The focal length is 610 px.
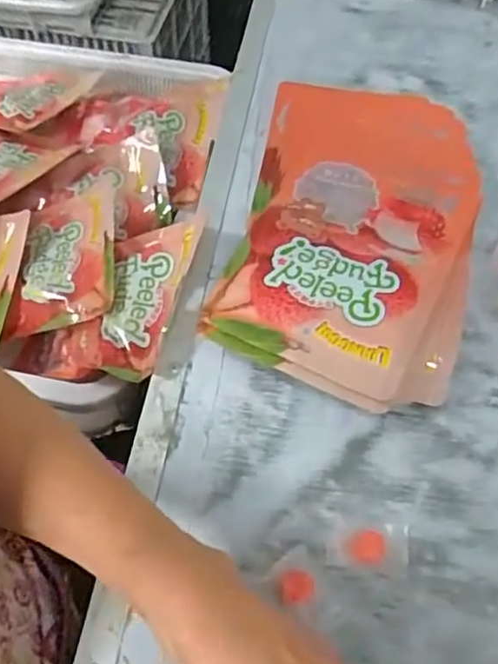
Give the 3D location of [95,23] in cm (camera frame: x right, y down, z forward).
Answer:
(-28.5, -57.3, 114.9)

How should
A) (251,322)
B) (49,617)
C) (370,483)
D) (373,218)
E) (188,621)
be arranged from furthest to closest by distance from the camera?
1. (373,218)
2. (251,322)
3. (370,483)
4. (49,617)
5. (188,621)

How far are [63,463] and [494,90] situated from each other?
600mm

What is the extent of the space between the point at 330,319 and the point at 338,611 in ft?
0.662

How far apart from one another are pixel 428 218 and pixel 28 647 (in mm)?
432

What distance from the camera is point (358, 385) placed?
0.442 metres

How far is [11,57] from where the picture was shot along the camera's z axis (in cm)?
84.1

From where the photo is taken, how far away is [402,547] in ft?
1.274

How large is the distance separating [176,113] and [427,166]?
0.931 ft

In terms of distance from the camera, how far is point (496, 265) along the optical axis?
1.719ft

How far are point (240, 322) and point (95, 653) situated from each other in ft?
0.793

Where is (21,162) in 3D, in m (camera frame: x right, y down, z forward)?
(-0.252, -0.188, 0.680)

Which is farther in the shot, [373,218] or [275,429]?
[373,218]

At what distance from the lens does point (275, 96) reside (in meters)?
0.660

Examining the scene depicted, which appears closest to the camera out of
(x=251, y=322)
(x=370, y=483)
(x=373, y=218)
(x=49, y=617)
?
(x=49, y=617)

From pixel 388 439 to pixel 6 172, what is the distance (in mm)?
499

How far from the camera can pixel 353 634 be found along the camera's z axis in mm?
367

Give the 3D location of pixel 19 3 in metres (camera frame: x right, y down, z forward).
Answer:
(-0.406, -0.582, 1.096)

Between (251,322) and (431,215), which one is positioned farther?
(431,215)

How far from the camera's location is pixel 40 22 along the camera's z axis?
1.117 m

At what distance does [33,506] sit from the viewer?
299mm

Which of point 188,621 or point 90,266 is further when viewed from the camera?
point 90,266

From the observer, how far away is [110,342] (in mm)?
532
